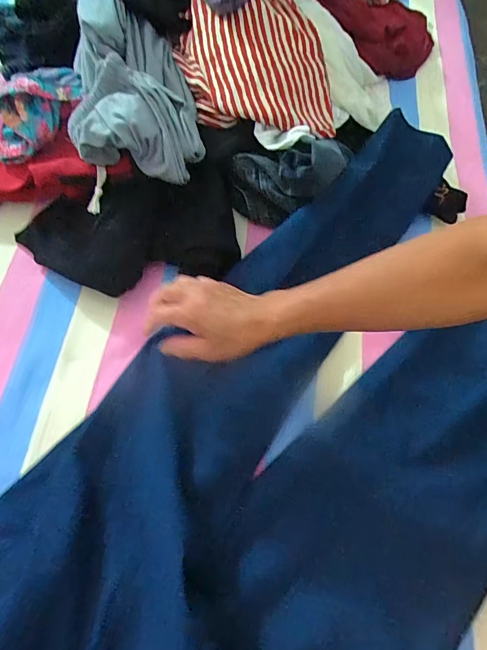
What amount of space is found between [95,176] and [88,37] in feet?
0.624

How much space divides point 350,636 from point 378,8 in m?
0.966

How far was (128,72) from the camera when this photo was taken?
0.466 m

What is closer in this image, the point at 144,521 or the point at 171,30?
the point at 144,521

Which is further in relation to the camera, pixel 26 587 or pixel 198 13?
pixel 198 13

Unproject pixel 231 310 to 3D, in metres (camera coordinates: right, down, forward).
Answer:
(-0.011, -0.014, 0.367)

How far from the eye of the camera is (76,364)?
19.40 inches

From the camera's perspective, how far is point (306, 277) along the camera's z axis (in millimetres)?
522

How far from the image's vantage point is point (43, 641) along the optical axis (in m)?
0.357

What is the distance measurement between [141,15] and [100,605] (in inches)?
27.85

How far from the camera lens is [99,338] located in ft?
1.644

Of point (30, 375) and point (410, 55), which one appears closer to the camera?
point (30, 375)

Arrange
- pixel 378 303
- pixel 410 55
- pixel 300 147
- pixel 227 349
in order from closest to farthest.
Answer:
pixel 378 303 < pixel 227 349 < pixel 300 147 < pixel 410 55

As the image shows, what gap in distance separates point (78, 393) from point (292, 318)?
11.44 inches

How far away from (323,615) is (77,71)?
2.376 feet

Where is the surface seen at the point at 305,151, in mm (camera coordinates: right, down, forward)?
(76, -213, 474)

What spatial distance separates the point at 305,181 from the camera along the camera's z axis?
19.53 inches

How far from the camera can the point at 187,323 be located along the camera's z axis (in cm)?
36.9

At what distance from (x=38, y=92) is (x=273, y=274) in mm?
413

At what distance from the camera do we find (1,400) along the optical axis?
1.591 ft

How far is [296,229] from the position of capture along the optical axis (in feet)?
1.655

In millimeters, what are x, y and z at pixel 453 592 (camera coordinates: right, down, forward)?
(209, 265, 399)

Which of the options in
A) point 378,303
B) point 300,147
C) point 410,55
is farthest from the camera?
point 410,55
